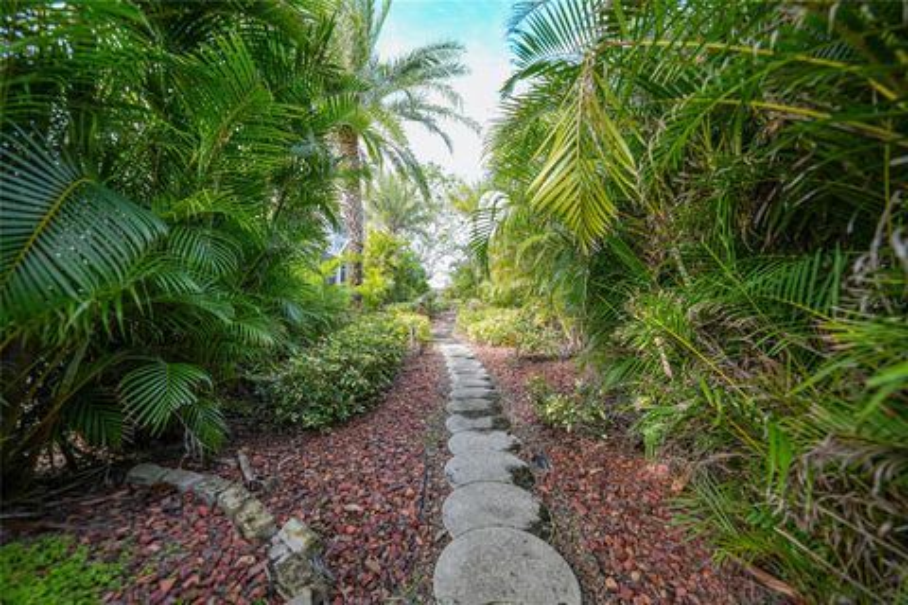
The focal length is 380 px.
<question>For this image, determine the depth of the green leaf located at 161,392.
A. 4 ft
B. 2 ft
C. 7 ft</question>
<answer>C</answer>
